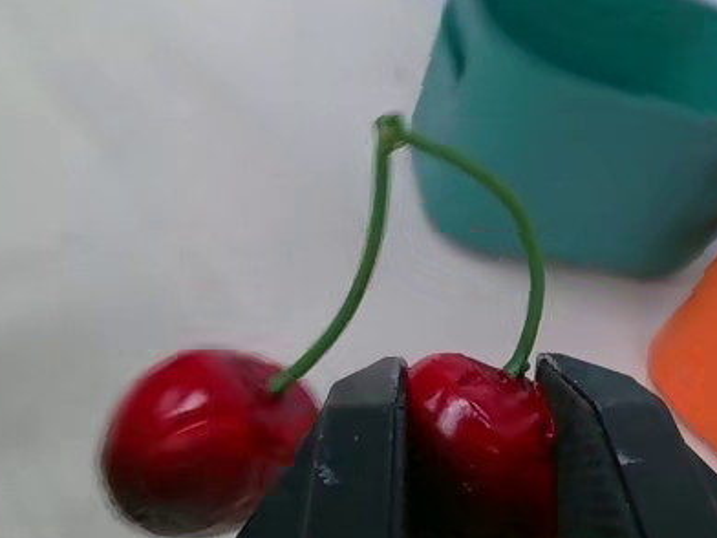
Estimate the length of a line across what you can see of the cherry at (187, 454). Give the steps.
Physical size ≈ 2.7 cm
Edge pixels: (134, 522), (263, 359)
Size in the image = √((263 − 134)² + (522 − 359)²) = 208 px
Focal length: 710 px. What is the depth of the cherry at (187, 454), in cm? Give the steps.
Distance = focal length × physical size ÷ size in the image = 710 × 2.7 ÷ 208 = 9.2 cm
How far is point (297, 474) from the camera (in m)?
0.069
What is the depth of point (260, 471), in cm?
9.3
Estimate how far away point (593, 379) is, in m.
0.085
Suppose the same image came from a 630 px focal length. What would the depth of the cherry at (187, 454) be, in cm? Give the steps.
Distance = focal length × physical size ÷ size in the image = 630 × 2.7 ÷ 208 = 8.2 cm
